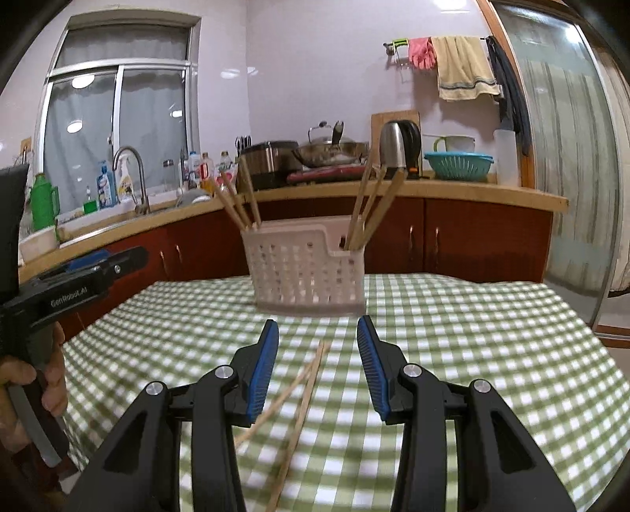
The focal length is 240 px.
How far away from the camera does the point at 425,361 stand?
25.4 cm

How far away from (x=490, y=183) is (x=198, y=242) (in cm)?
121.9

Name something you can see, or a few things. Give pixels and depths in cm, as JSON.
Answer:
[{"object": "white basket", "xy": [305, 268], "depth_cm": 35.1}, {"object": "green checked cloth", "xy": [453, 355], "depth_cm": 25.3}]

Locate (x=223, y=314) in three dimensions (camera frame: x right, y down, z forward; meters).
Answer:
(-0.171, 0.089, 0.409)

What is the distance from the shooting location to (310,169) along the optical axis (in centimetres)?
93.5

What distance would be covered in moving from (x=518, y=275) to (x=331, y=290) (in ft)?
1.75

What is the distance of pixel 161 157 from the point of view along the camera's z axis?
122.8 centimetres

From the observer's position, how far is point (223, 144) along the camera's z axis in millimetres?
1413

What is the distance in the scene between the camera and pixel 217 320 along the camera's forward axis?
0.39m

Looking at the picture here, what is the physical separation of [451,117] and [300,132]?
35.42 inches

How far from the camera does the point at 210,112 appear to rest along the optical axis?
1267 mm

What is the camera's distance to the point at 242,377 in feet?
0.26

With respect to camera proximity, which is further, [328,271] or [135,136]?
[135,136]

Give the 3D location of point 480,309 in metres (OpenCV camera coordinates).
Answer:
(0.270, 0.073, 0.327)

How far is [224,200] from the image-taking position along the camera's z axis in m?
0.33

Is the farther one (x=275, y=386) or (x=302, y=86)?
(x=302, y=86)

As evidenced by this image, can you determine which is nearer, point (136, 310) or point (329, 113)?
point (136, 310)

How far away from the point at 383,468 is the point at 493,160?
119.5cm
